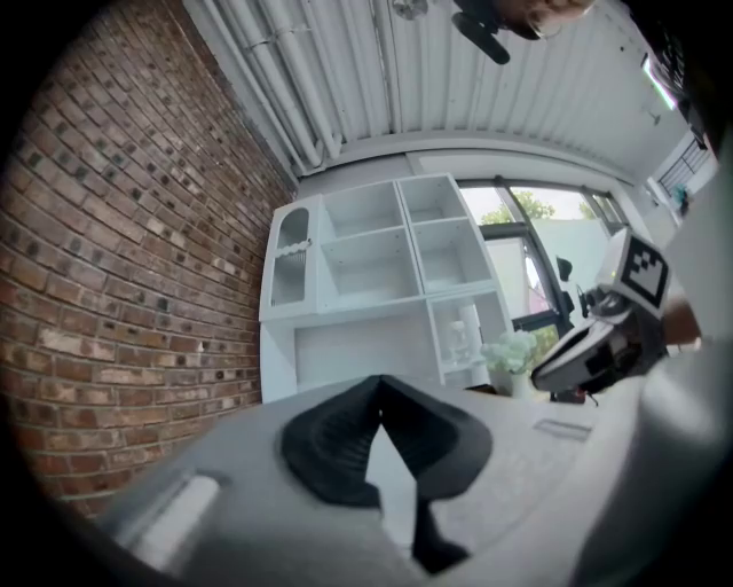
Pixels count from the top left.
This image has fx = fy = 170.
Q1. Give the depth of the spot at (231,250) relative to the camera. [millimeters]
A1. Around 652 millimeters.

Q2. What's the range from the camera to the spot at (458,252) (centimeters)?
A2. Around 81.3 centimeters.

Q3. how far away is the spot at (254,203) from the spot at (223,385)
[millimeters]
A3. Around 925 millimeters.

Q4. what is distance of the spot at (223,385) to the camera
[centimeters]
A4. Around 50.4 centimeters.

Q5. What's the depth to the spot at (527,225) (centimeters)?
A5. Around 113.6 centimeters.

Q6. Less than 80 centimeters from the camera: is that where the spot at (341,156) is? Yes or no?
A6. No.

